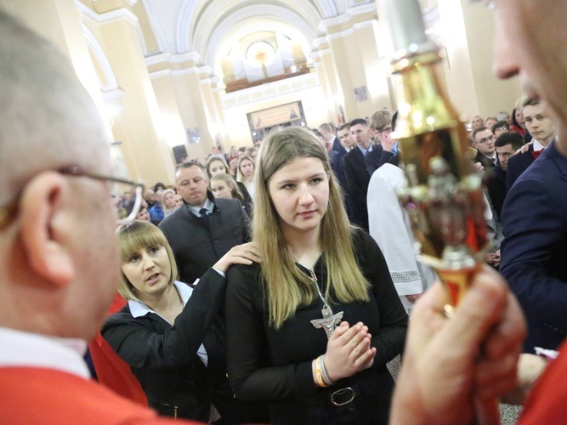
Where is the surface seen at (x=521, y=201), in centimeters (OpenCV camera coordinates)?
(97, -4, 180)

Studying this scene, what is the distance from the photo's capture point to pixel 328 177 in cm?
196

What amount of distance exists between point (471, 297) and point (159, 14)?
17952 mm

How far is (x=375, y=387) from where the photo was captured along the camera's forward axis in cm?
168

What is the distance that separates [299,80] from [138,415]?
32266mm

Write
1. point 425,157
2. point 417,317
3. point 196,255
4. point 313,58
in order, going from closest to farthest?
point 425,157 < point 417,317 < point 196,255 < point 313,58

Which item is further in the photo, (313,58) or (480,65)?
(313,58)

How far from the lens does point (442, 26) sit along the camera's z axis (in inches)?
348

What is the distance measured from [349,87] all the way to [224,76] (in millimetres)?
20257

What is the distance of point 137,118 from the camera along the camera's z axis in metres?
11.4

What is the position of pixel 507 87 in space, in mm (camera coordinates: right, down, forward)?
(4098, -2277, 8080)

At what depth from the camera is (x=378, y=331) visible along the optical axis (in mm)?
1778

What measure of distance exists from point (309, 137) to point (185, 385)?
4.11 feet

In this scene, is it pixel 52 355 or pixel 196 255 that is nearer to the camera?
pixel 52 355

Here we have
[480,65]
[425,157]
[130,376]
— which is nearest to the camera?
[425,157]

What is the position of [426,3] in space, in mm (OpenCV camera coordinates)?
(2998, -4387, 9249)

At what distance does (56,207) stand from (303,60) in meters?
36.6

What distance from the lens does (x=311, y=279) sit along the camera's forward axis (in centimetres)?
170

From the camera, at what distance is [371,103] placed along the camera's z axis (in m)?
16.7

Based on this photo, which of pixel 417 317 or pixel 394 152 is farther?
pixel 394 152

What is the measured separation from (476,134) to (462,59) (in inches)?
163

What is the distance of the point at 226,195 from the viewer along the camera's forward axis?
4522 mm

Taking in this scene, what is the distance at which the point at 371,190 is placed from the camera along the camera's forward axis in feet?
10.4
